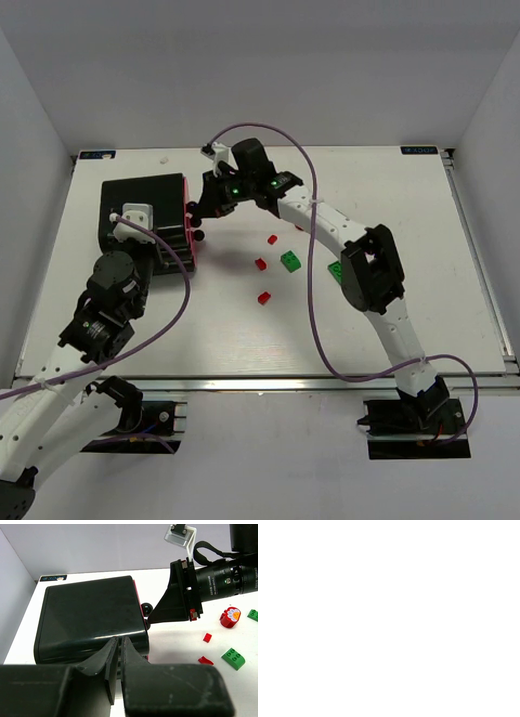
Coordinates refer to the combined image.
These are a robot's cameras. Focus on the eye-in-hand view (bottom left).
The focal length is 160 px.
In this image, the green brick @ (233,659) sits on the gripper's right.
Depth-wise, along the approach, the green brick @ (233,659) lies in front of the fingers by 10cm.
